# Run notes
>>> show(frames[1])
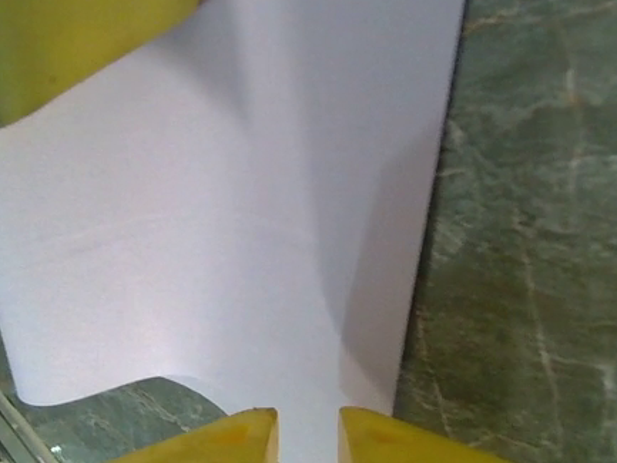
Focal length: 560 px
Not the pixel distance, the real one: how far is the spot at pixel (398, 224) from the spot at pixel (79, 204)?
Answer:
7.5 centimeters.
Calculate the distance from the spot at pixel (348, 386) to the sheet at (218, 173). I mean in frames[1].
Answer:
4.6 centimeters.
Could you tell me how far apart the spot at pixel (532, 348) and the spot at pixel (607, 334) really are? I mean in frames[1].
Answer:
1.0 centimeters.
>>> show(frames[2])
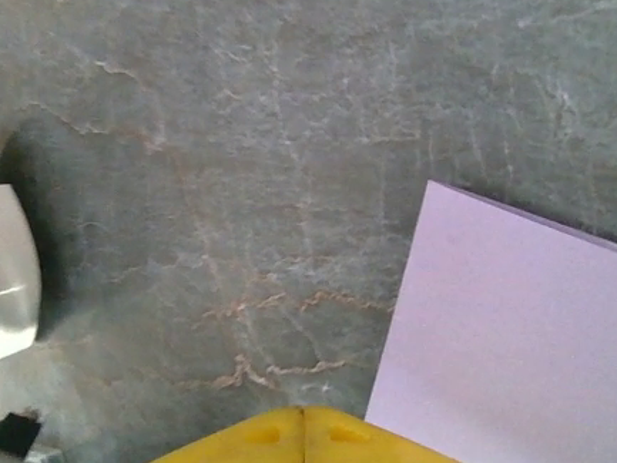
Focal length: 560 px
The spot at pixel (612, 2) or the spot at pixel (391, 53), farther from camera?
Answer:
The spot at pixel (391, 53).
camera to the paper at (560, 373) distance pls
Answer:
9.0 centimeters.
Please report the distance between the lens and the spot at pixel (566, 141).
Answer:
8.3 centimeters.
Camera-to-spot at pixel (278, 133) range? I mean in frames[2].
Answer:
12.4 centimeters.
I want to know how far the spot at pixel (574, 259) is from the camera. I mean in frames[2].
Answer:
8.5 centimeters.
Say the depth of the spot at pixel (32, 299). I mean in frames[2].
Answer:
20.9 centimeters.
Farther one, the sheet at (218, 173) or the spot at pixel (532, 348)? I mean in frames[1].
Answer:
The sheet at (218, 173).
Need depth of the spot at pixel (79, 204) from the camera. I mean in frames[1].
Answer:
12.3 centimeters.
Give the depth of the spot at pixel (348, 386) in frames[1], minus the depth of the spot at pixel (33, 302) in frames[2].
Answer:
-10.9 centimeters.
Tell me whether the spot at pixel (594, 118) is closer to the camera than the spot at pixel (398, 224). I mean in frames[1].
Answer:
Yes.
